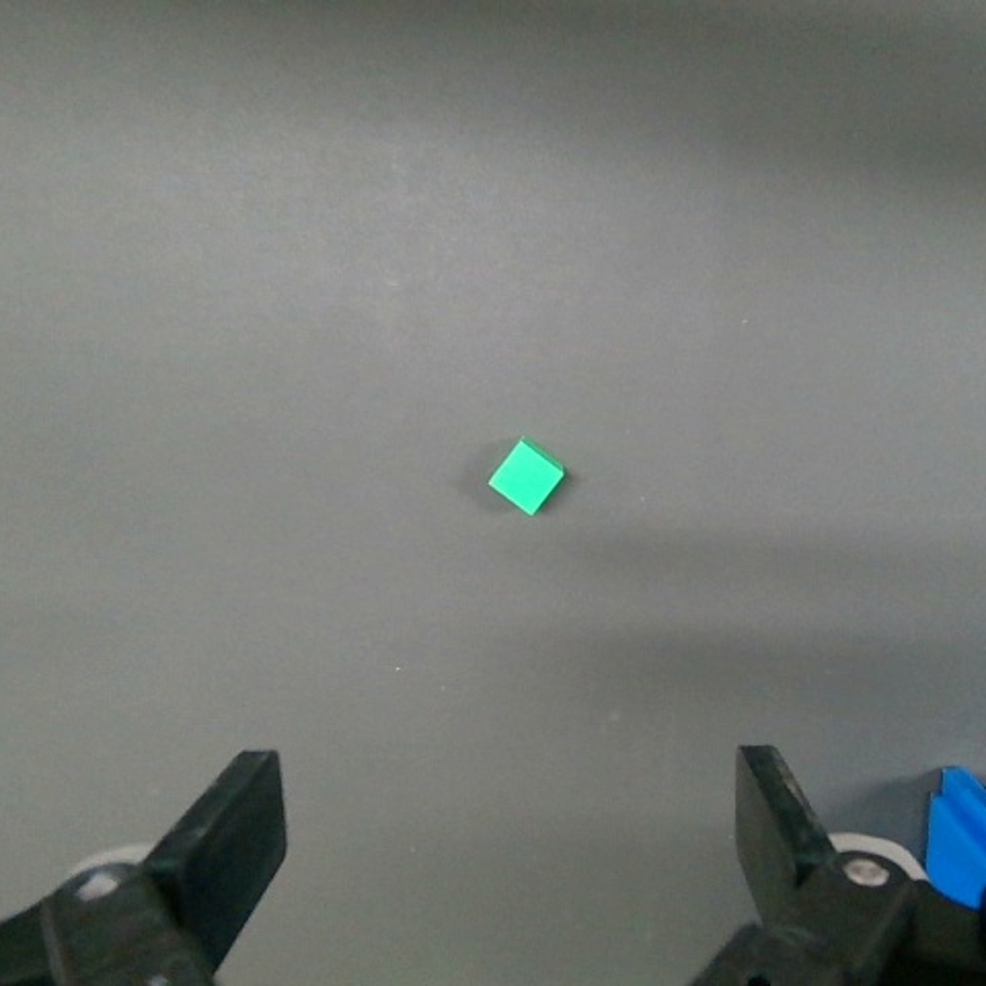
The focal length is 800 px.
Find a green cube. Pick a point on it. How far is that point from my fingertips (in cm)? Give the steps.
Where the fingertips would meet: at (513, 802), depth ≈ 16.4 cm
Green cube: at (526, 477), depth ≈ 53.3 cm
Forward = object depth - fingertip depth = 53.3 - 16.4 = 36.9 cm
Right of the fingertips ≈ -1.4 cm
Down from the fingertips ≈ -7.8 cm
Straight-line distance = √(forward² + right² + down²) = √(36.9² + (-1.4)² + (-7.8)²) = 37.7 cm
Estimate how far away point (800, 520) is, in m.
0.553
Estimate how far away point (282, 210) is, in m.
0.511
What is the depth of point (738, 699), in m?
0.575
